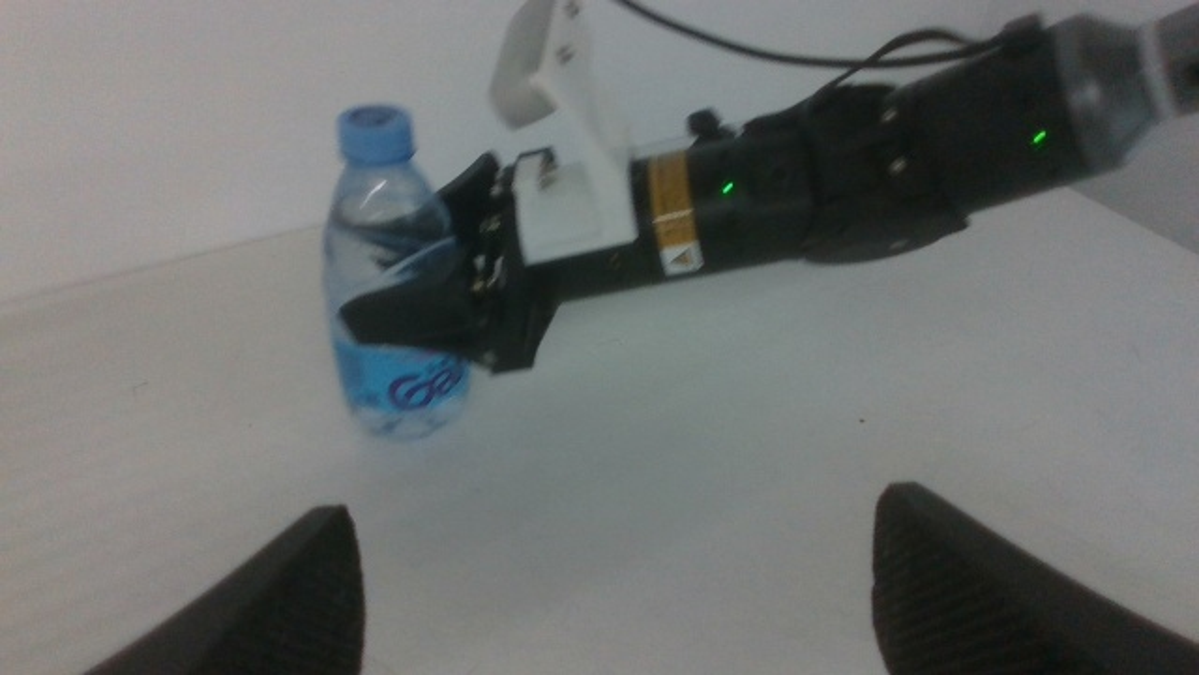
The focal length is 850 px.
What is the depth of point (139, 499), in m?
0.44
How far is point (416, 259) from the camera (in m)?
0.36
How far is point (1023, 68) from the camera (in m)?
0.29
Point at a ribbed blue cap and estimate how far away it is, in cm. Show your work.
Location: (371, 124)
Endpoints: (340, 135), (411, 135)
Apparent span = 411 - 340 = 71 px
Physical span ≈ 2.9 cm
Depth = focal length * physical span / apparent span = 850 * 2.9 / 71 = 34.7 cm
